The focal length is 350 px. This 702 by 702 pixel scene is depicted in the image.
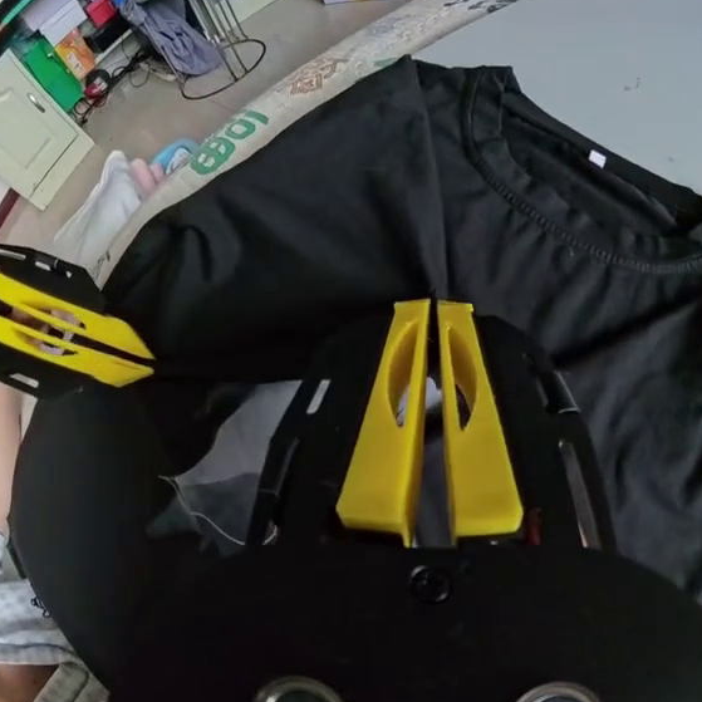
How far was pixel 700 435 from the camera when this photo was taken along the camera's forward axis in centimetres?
14.3

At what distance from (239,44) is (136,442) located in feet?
6.327

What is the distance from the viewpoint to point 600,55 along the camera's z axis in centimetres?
23.4

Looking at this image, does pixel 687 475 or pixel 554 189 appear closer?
pixel 687 475

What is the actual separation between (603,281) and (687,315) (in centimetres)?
6.5

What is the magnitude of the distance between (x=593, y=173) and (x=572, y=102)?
0.104 metres

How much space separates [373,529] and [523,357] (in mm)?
58

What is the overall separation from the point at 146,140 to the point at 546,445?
1.886 meters

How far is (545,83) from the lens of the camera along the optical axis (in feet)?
0.798

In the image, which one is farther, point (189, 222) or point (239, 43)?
point (239, 43)

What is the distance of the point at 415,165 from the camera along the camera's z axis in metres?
0.244

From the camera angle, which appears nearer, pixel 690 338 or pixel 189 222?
pixel 690 338

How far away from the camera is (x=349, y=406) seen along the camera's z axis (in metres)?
0.084

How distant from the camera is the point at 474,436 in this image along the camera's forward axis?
72 mm

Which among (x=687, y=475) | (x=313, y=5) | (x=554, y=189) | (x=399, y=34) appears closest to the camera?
(x=687, y=475)

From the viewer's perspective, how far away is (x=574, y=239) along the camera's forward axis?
0.198 meters

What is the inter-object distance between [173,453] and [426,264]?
0.227 metres

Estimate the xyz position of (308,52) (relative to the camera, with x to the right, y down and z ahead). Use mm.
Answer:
(-254, -1230, 1177)

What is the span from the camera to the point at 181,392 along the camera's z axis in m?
0.259

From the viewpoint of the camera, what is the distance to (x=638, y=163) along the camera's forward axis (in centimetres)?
19.9

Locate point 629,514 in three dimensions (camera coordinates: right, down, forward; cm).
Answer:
(15.5, 10.2, 15.2)

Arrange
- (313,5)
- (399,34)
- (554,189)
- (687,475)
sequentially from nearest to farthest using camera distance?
(687,475) < (554,189) < (399,34) < (313,5)

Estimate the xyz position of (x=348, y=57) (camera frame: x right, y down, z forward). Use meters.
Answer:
(-0.023, -0.353, 0.343)
